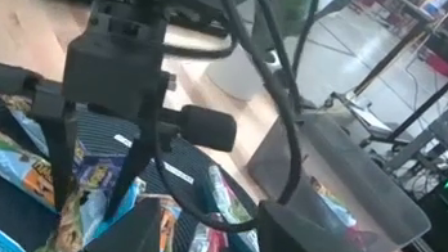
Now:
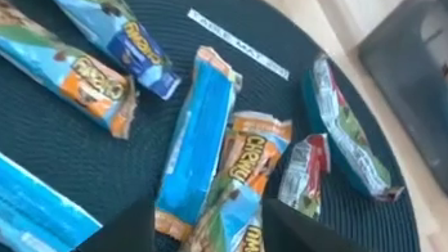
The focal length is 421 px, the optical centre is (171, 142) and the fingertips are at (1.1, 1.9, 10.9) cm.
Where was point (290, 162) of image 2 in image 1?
[194, 235]
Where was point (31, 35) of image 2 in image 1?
[4, 144]
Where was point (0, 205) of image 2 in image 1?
out of view
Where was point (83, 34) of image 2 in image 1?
[38, 147]
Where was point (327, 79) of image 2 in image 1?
[219, 179]
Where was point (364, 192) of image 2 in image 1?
out of view
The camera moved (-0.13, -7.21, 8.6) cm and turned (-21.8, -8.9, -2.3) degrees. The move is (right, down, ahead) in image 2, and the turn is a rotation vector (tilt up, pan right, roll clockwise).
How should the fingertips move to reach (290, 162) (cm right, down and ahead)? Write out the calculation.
Match in image 1: (194, 235)
Lens distortion: small
With the camera's turn undone = (194, 235) rotated by (21.8, 8.9, 2.3) degrees = (260, 75)
Shift in y = 75 − 162 = -87 px
Pixels from centre = 75 − 142 = -67 px
Depth = (focal length × move down − pixels from centre × move ahead) ÷ shift = (421 × (-7.21) − (-67) × 8.6) ÷ (-87) = (-3035.41 − (-576.2)) ÷ (-87) = -2459.21 ÷ (-87) = 28.3 cm
Right of the camera = (x − centre x) × depth ÷ focal length = (290 − 171) × 28.3 ÷ 421 = 8.0 cm
Down from the camera = (y − centre y) × depth ÷ focal length = (162 − 142) × 28.3 ÷ 421 = 1.3 cm
From the fingertips = (right, down, depth) − fingertips = (8.0, 1.3, 28.3) − (1.1, 1.9, 10.9) = (6.9, -0.6, 17.4) cm
Between the fingers? no
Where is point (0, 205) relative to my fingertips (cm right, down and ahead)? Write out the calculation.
Match in image 1: out of view, so can't triangulate
Estimated depth ≈ 19.6 cm
Right of the camera = (x − centre x) × depth ÷ focal length = (0 − 171) × 19.6 ÷ 421 = -8.0 cm
Down from the camera = (y − centre y) × depth ÷ focal length = (205 − 142) × 19.6 ÷ 421 = 2.9 cm
From the fingertips = (right, down, depth) − fingertips = (-8.0, 2.9, 19.6) − (1.1, 1.9, 10.9) = (-9.1, 1.0, 8.7) cm
Between the fingers? no
